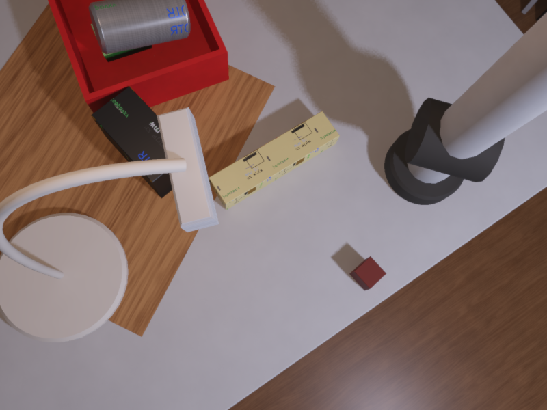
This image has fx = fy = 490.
The distance between the lens and the box located at (134, 133) is 62.5 centimeters.
The block located at (368, 273) sits 64.7 centimeters from the camera.
Along the camera's viewing axis, the spot at (152, 147) is 62.2 centimeters out.
The distance between the lens and the spot at (407, 196) is 69.1 centimeters.
